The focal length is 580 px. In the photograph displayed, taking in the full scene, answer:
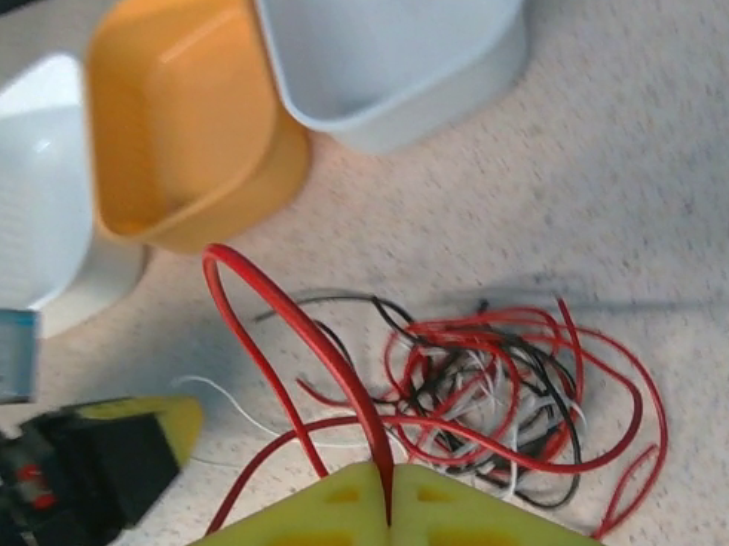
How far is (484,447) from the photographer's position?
30.4 centimetres

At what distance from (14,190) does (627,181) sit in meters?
0.547

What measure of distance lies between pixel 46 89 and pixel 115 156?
0.152 metres

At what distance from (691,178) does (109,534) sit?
35.2 centimetres

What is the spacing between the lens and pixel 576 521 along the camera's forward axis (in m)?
0.286

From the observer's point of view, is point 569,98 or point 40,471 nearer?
point 40,471

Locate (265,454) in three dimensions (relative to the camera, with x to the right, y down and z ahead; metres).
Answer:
(-0.063, 0.115, 0.368)

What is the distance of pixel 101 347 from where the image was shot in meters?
0.480

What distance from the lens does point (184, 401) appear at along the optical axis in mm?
322

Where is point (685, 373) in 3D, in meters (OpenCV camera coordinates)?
(0.160, 0.050, 0.283)

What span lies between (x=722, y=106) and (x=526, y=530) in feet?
1.075

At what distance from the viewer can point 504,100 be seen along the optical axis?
1.240ft

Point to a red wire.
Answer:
[336,364]

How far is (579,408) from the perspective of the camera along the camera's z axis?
0.297 meters

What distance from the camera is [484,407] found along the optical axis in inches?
12.69

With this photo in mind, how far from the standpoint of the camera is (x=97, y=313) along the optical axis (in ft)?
1.595

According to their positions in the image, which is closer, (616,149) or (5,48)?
(616,149)

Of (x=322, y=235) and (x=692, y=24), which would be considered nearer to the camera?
(x=692, y=24)
